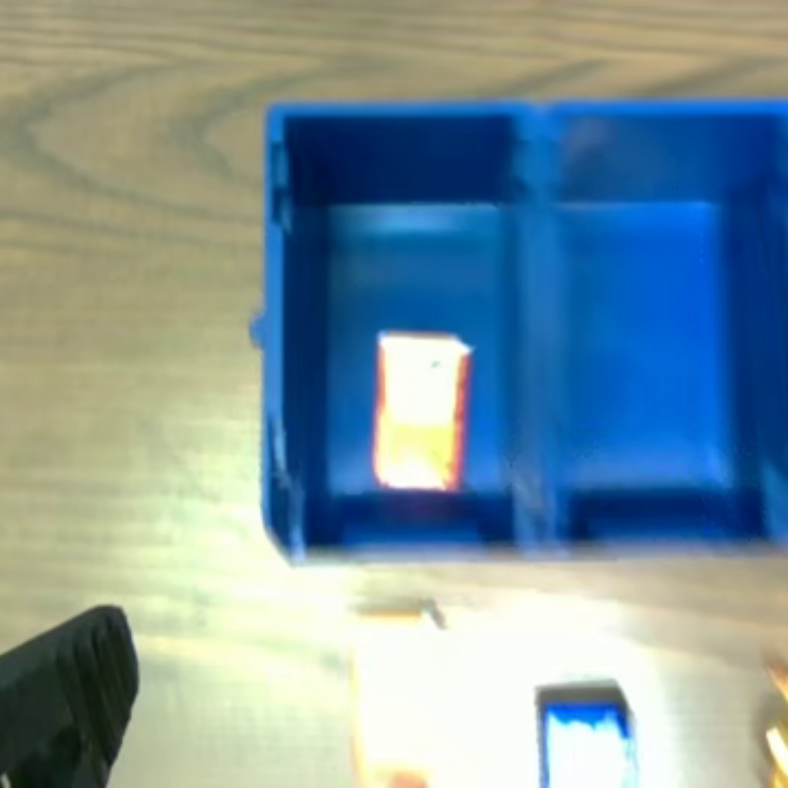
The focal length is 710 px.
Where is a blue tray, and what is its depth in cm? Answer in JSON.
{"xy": [756, 292], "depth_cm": 29.6}
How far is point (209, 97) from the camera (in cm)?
33.8
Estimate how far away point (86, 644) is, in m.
0.090
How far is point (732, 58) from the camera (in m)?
0.339
